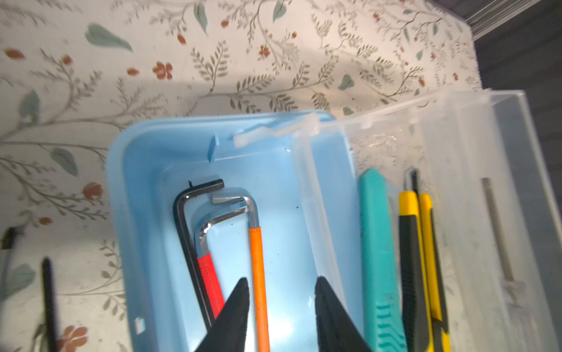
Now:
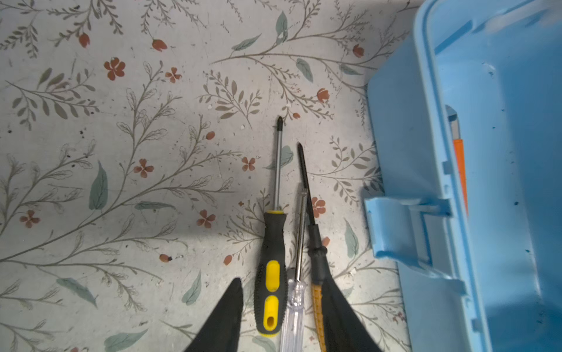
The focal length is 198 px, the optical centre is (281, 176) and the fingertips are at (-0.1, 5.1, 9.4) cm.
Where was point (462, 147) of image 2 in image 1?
[260, 235]
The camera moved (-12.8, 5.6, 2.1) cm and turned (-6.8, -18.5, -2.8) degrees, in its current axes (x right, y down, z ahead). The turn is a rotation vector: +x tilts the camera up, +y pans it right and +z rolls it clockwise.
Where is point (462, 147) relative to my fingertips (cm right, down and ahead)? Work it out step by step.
In image 1: (260, 235)
Lens distortion: small
Corrected for the turn = (260, 235) rotated by (6.8, 18.5, 2.8) degrees = (322, 211)
Parallax in x = 322 − 462 = -140 px
Pixels from centre = 322 − 281 = 41 px
Depth = (focal length × move right − pixels from centre × move ahead) / parallax = (198 × (-12.8) − 41 × 2.1) / (-140) = (-2534.4 − 86.1) / (-140) = -2620.5 / (-140) = 18.7 cm
Right of the camera ≈ 17.2 cm
Down from the camera ≈ -2.5 cm
From the fingertips = (right, down, depth) − fingertips = (17.2, -2.5, 18.7) − (-0.1, 5.1, 9.4) = (17.3, -7.6, 9.3) cm
Between the fingers? no
